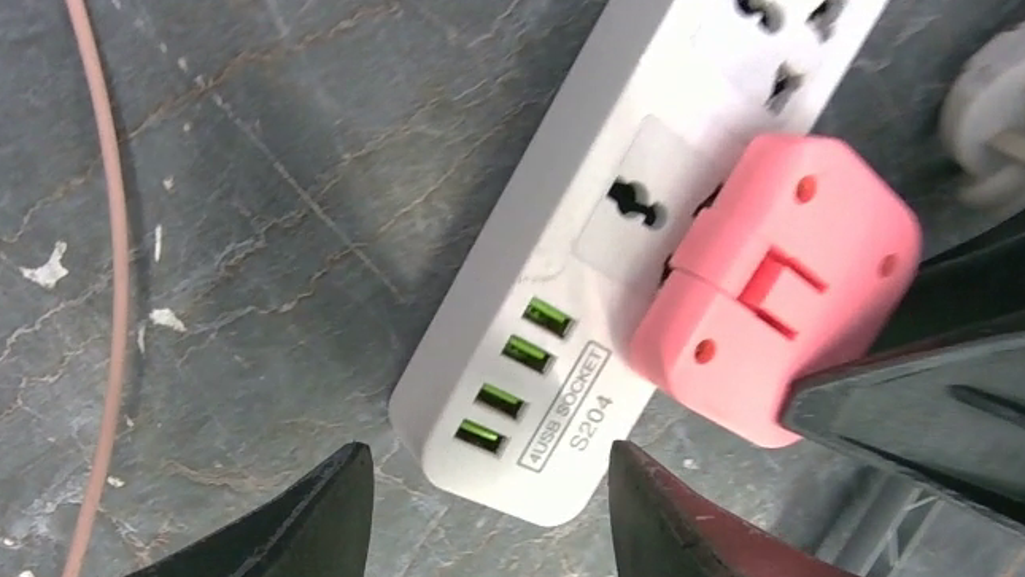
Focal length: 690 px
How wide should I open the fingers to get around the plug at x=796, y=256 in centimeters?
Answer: 6 centimeters.
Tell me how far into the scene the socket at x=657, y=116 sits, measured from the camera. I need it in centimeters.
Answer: 15 centimeters.
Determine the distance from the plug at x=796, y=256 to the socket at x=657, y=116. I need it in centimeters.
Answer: 4 centimeters.
